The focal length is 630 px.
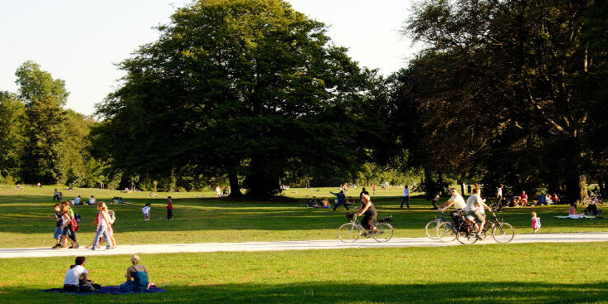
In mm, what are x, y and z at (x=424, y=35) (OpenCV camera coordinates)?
(7896, -7678, 41052)

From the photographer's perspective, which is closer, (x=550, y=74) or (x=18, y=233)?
(x=18, y=233)

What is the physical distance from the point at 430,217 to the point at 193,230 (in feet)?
46.6

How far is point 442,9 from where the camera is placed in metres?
40.1

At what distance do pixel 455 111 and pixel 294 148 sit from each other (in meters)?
17.7

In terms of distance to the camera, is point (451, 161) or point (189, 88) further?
point (189, 88)

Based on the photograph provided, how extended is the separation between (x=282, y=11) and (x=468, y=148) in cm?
2386

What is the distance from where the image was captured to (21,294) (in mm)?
11667

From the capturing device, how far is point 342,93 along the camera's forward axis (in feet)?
191

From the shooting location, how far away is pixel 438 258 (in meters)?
16.7

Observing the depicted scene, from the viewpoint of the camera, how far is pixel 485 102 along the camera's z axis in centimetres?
3882

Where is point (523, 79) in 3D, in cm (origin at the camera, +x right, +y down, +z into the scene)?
(1356, -445, 3856)

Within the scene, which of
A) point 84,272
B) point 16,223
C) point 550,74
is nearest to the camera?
point 84,272

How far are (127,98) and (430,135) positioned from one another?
25.5 meters

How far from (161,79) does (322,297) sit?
4798 cm

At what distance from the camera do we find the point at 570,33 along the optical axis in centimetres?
3805

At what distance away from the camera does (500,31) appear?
3866 cm

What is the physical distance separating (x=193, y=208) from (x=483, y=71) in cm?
2188

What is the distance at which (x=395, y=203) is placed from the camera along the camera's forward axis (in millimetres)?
55123

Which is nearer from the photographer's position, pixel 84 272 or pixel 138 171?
pixel 84 272

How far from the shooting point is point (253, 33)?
5555cm

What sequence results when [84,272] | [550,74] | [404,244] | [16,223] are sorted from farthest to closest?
[550,74] → [16,223] → [404,244] → [84,272]

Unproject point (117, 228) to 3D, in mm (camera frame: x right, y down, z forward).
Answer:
(-8758, 3581, 29418)
